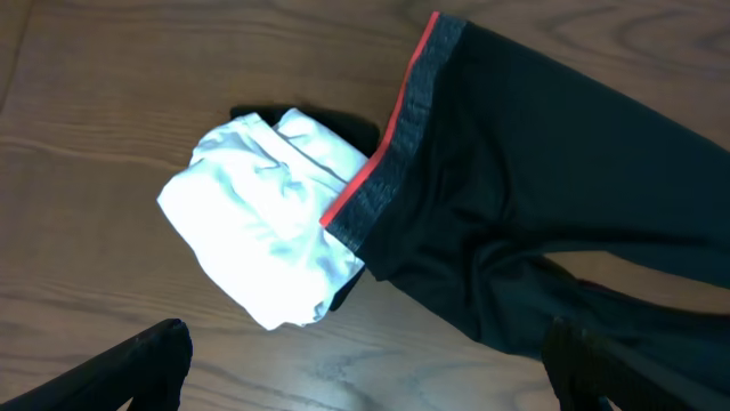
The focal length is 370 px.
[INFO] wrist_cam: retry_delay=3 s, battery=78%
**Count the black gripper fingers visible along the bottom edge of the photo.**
There are two black gripper fingers visible.

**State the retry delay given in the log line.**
The retry delay is 3 s.

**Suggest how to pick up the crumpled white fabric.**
Pinch a raised fold of the white fabric gently and lift it slowly so that it doesn't drag the dark items touching it.

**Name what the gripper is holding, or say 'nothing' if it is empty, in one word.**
Nothing

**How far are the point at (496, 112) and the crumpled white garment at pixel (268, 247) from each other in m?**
0.321 m

